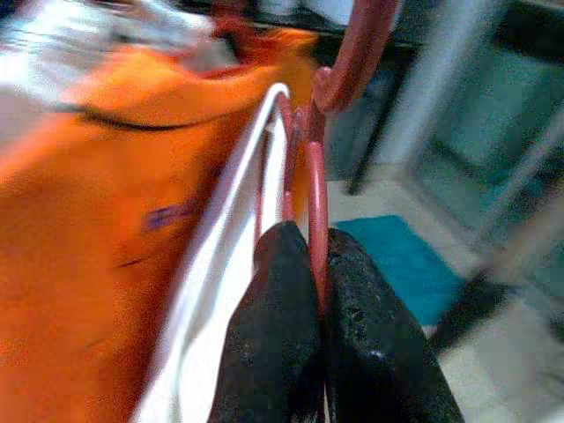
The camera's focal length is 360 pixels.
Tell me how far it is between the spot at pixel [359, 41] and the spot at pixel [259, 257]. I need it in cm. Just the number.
4.7
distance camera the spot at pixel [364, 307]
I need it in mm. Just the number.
62
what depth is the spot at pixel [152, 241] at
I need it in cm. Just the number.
19.0
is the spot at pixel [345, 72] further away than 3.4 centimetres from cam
Yes
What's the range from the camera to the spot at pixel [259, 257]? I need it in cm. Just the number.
7.9
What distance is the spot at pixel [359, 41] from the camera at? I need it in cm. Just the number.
6.3
